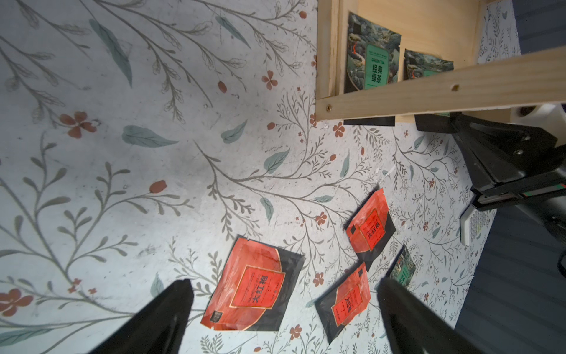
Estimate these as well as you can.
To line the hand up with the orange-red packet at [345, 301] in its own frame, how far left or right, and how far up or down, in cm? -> 8.4 right; 17.1 down
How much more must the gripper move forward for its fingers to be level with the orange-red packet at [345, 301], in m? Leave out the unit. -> 0.104
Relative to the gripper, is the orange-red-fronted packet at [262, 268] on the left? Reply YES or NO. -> YES.
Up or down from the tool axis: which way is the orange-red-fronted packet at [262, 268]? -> down
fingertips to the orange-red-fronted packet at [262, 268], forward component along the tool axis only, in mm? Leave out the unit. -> 74
